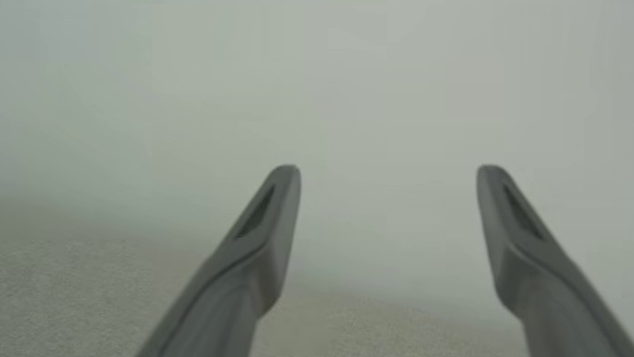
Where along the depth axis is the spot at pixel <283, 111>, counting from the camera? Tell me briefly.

Estimated at 61.3 cm.

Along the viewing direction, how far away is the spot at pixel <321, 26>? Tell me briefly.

55.8 cm, roughly.

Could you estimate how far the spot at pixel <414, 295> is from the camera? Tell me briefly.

Around 63.5 cm.

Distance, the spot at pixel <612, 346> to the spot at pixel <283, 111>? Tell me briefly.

Looks like 57.2 cm.

